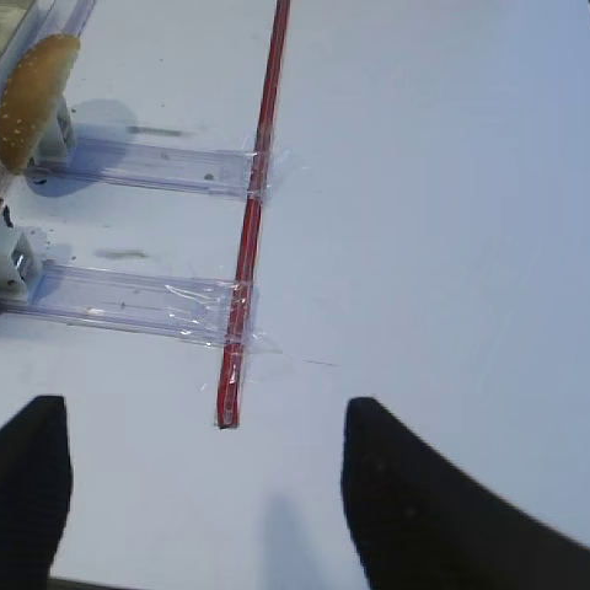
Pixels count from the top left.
Measure how far the red rod is from the gripper's fingertips.
=> 29.3 cm
